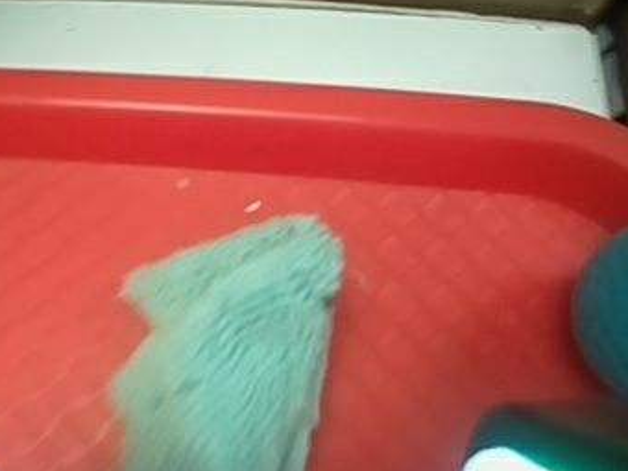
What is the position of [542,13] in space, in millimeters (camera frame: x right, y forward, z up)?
(71, 197, 69)

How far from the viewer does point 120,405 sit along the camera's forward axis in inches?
4.49

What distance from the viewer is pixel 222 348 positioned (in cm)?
10.9

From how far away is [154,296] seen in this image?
12.3 centimetres

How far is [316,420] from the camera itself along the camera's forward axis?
12.1 centimetres

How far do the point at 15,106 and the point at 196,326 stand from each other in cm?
7.8

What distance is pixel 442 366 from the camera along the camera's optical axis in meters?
0.14

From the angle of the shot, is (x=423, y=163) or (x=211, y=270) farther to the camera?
(x=423, y=163)

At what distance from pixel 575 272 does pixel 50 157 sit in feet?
0.44

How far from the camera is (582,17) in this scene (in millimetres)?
197

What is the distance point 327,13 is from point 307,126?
0.06 metres

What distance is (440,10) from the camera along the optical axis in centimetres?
19.6

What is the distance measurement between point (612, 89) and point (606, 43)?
0.02 m

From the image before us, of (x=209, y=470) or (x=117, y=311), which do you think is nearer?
(x=209, y=470)

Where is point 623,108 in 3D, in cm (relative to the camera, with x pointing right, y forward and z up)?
(9.0, 18.6, 3.7)

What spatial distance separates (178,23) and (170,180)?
0.06 metres

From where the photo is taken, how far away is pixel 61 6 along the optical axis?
0.18 metres

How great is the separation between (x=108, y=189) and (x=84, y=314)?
0.03 meters

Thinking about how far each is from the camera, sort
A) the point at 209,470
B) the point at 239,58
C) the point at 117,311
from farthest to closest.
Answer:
the point at 239,58
the point at 117,311
the point at 209,470

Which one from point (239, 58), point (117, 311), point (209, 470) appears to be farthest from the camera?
point (239, 58)

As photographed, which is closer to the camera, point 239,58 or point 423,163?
point 423,163

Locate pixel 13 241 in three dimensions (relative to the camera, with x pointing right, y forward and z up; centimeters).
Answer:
(-7.4, 14.4, -0.1)

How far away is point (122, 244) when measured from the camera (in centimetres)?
14.6
